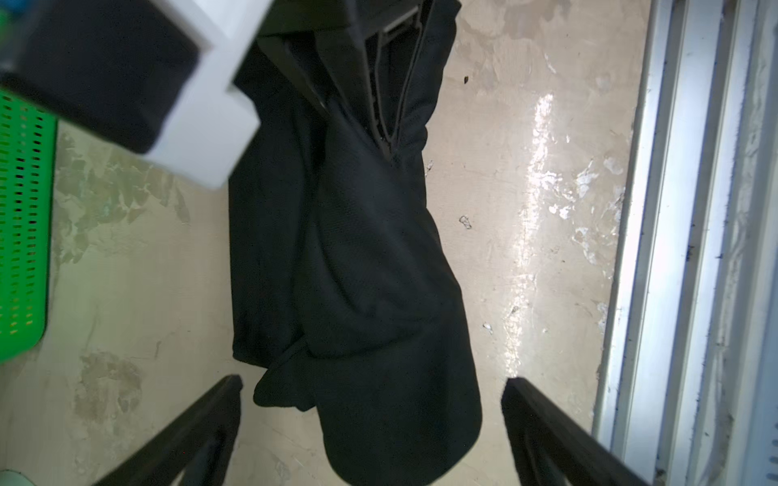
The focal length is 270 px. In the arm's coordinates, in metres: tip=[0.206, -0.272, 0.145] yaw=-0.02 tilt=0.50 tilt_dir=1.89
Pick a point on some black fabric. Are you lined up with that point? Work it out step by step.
Black fabric: pixel (349, 309)
Spot straight below the gripper: (401, 331)
Offset right in the image ~ -0.028 m
Offset up in the image ~ 0.012 m
Image right, in the arm's axes = (cos(yaw), sin(yaw)) = (cos(-0.02), sin(-0.02)) = (1.000, -0.020)
Image up, in the arm's axes = (-sin(yaw), cos(yaw)) = (0.020, 1.000)
Move = offset right * image right + offset up * image up = -0.028 * (1.000, -0.020) + 0.012 * (0.020, 1.000) = (-0.028, 0.013) m
New position = tip + move = (0.206, -0.272) + (-0.028, 0.013) = (0.178, -0.259) m
Length of the move = sqrt((-0.028)**2 + 0.013**2) = 0.031 m
Lined up (within 0.02 m)? 0.031 >= 0.02, so no
